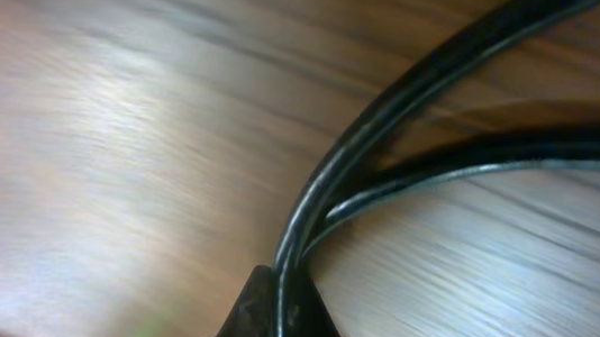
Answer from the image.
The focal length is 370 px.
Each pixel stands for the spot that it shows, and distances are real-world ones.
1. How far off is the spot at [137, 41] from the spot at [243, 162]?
approx 3.5 centimeters
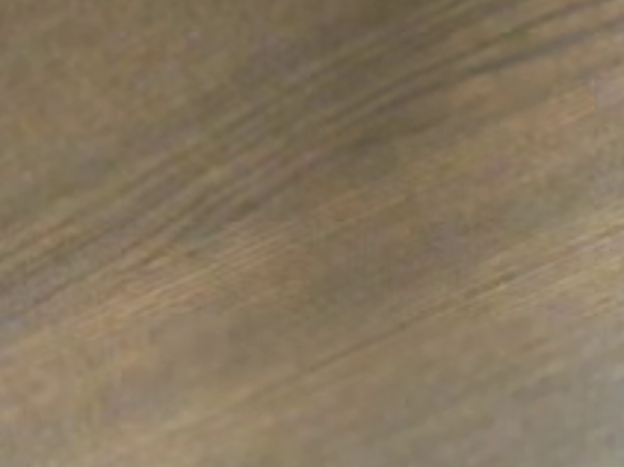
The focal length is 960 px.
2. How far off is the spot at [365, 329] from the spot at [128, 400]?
approx 9.1 centimeters
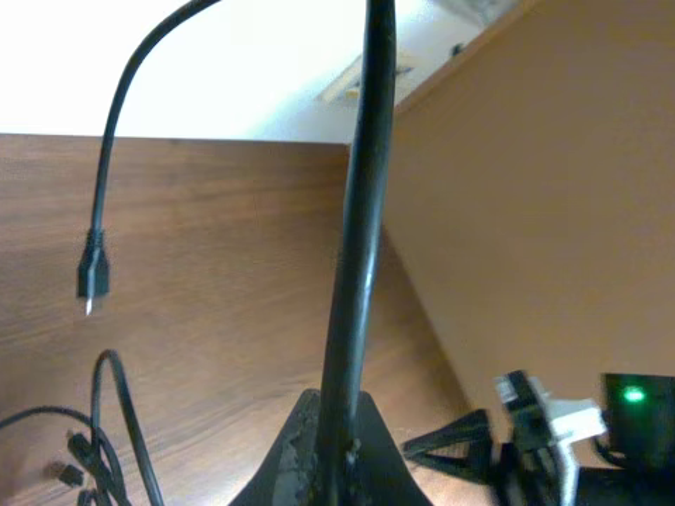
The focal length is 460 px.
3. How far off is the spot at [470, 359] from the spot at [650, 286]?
approx 35.6 centimeters
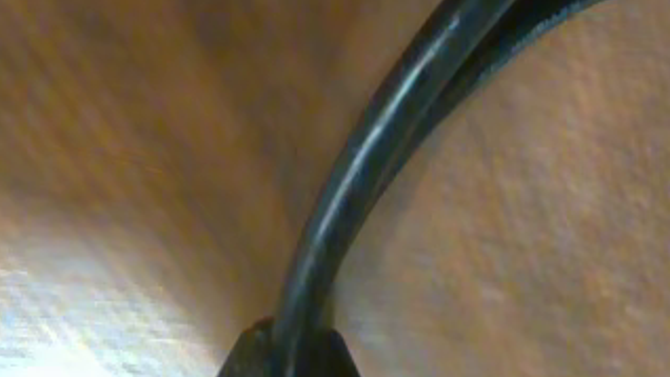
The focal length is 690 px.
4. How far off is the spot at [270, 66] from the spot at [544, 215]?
approx 4.6 centimeters
